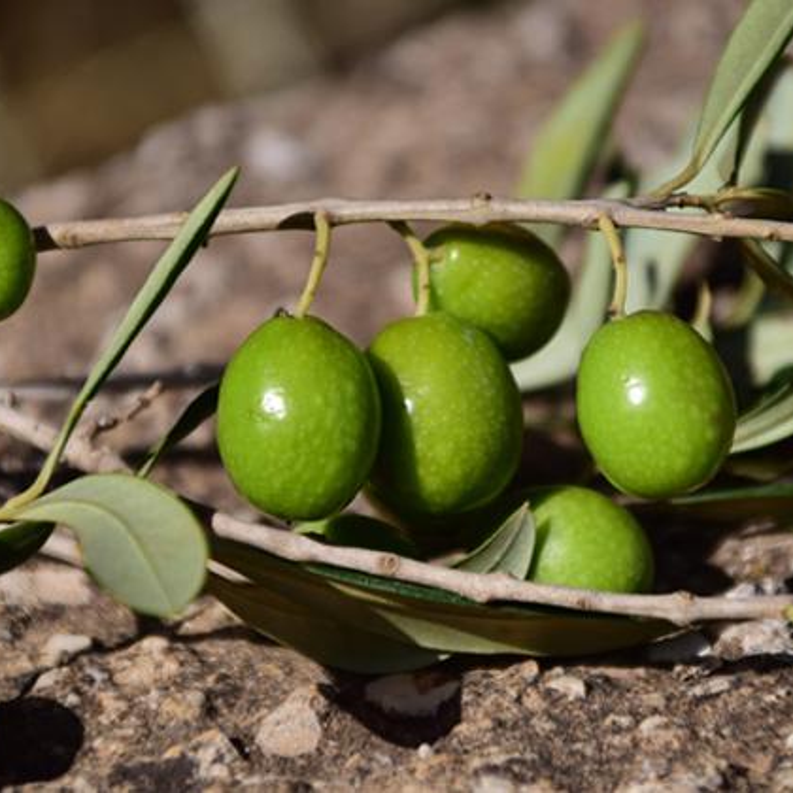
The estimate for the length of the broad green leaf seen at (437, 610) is 2 inches.
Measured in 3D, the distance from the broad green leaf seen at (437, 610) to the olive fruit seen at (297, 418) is 1 inch.
